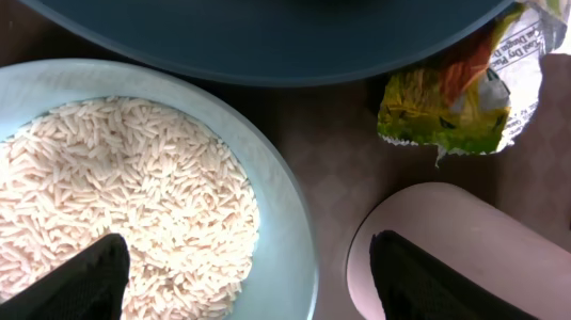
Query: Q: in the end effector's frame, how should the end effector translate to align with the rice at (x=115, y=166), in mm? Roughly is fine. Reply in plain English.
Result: Jog 43 mm to the left and 11 mm up.
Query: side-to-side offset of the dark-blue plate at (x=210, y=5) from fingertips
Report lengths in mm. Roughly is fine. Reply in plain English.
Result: About 12 mm to the left.
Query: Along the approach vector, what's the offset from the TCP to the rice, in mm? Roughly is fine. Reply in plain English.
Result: It's 26 mm.
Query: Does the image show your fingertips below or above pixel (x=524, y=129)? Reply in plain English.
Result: In the image, the fingertips are below pixel (x=524, y=129).
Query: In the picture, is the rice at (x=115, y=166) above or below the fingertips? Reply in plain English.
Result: In the picture, the rice at (x=115, y=166) is above the fingertips.
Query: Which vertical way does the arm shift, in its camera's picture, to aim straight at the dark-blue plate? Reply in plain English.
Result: The gripper should go up.
